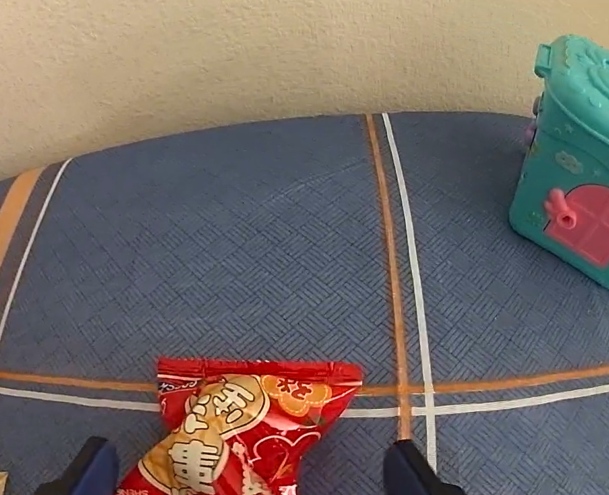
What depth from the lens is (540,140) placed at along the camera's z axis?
138 mm

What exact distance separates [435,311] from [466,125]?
127mm

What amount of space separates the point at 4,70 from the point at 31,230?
12.7 centimetres

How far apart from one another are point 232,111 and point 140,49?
75mm

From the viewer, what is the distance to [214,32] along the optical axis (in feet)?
0.717

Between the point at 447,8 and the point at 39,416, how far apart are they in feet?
1.001

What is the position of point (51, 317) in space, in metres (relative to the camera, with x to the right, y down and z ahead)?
(-0.120, 0.029, 0.163)

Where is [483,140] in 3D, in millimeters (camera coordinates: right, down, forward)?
(103, -64, 211)

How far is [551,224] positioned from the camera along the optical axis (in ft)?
0.506

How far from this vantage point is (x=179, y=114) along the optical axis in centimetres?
26.1

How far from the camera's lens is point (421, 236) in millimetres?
173

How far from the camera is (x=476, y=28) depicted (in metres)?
0.213

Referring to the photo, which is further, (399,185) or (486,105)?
(486,105)

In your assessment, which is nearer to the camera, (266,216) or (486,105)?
(266,216)

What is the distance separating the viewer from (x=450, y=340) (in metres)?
0.145

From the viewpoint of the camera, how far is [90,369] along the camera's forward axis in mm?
146

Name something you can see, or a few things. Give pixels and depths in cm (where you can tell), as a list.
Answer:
- teal toy house [608, 170]
- red snack packet [226, 487]: 8.3 cm

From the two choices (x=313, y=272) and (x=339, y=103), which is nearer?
(x=313, y=272)
